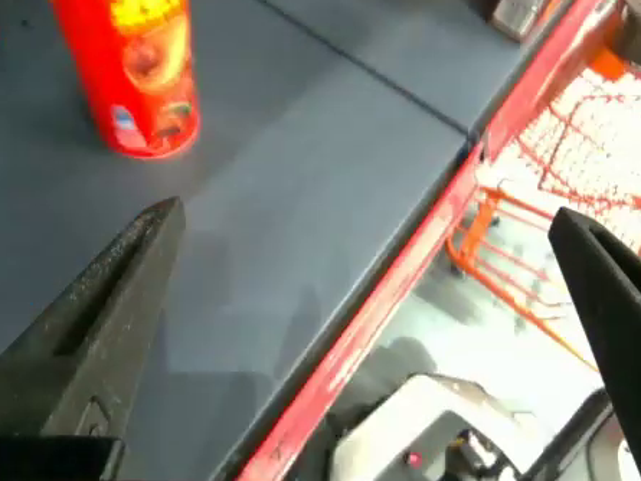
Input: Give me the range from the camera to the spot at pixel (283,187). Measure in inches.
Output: Approximately 12.4 inches.
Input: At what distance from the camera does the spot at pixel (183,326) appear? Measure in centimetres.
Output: Approximately 26.6 centimetres.
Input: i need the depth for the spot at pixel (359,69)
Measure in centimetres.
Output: Approximately 37.5 centimetres.
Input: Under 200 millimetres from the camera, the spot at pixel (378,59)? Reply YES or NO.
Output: NO.
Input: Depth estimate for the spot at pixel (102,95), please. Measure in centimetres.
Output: Approximately 25.6 centimetres.
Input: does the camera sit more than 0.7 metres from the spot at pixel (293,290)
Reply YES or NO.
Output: NO.
